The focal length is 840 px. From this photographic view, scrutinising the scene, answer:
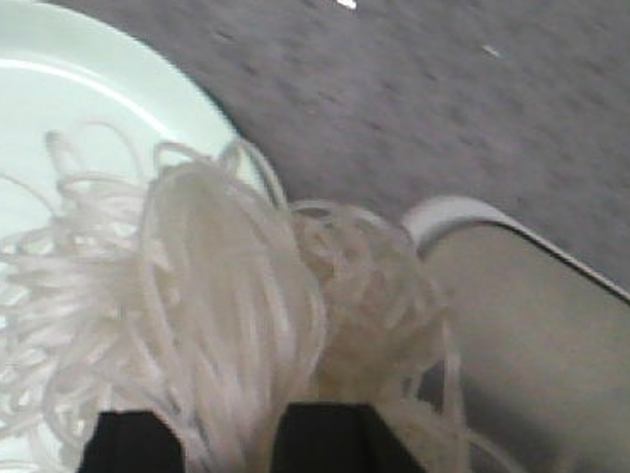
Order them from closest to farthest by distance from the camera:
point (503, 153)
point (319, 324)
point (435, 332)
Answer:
point (319, 324) < point (435, 332) < point (503, 153)

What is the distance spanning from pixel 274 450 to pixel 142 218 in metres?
0.065

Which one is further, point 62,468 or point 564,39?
point 564,39

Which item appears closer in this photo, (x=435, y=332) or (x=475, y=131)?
(x=435, y=332)

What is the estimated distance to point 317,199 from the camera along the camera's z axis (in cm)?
26.9

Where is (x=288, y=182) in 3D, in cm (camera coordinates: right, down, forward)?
(-0.9, -1.7, 27.2)

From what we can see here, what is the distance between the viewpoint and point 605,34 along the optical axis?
0.987 ft

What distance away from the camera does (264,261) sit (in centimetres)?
14.0

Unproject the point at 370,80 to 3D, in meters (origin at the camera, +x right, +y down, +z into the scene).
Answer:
(0.018, -0.052, 0.285)

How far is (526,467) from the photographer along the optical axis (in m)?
0.228

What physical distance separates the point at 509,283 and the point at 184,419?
0.447 ft

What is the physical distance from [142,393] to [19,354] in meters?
0.106

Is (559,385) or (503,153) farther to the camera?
(503,153)

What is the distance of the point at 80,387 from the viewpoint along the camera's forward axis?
0.172 metres

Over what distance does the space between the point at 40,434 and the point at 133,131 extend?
9.8 cm

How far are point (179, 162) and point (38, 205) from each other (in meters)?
0.048

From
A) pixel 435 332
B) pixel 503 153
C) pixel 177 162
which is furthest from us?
pixel 503 153

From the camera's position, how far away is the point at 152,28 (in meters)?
0.278

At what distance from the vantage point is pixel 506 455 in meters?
0.227

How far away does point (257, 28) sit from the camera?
28.3 cm

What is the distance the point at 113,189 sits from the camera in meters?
0.256

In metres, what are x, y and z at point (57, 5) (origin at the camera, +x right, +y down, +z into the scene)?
(-0.081, -0.073, 0.259)

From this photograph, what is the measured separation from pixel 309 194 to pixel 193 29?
69 millimetres
